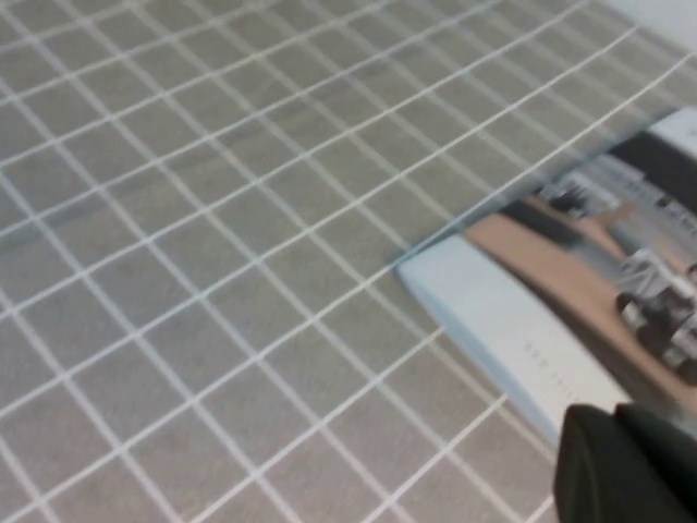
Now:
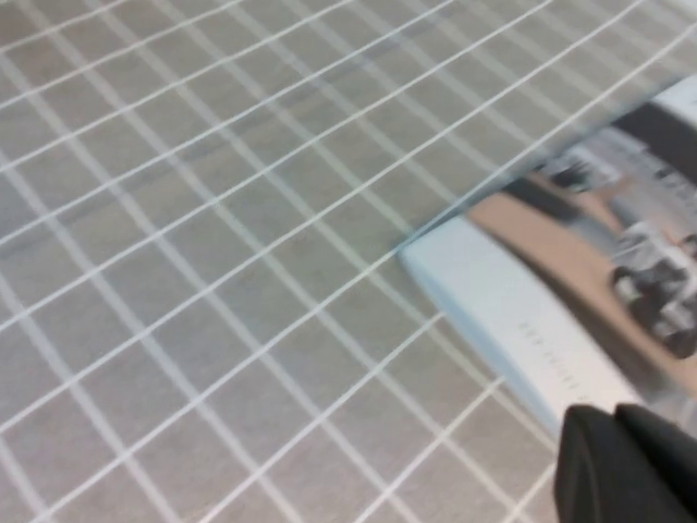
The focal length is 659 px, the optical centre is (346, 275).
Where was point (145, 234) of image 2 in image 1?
[136, 239]
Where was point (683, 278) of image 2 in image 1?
[691, 307]
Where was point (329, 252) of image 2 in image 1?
[326, 262]
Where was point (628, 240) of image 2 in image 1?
[632, 267]
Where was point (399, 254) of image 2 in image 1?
[396, 269]
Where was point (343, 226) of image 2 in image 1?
[338, 239]
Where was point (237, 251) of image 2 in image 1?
[231, 259]
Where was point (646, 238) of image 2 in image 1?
[650, 265]
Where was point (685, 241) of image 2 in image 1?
[690, 270]
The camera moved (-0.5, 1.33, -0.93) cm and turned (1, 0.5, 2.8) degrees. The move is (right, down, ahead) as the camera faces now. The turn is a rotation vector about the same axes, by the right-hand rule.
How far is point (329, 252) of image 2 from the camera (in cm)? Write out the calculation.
In image 1: (326, 262)
Lens distortion: small
With the camera's turn undone = (326, 262) rotated by (-1, -0.5, -2.8) degrees = (320, 275)
Parallax in y = 275 - 252 = 23 px
Pixels from centre = 275 - 275 = 0 px
Depth = (focal length × move down - pixels from centre × move ahead) / parallax = (659 × 1.33 - 0 × (-0.93)) / 23 = (876.47 - 0) / 23 = 876.47 / 23 = 38.1 cm
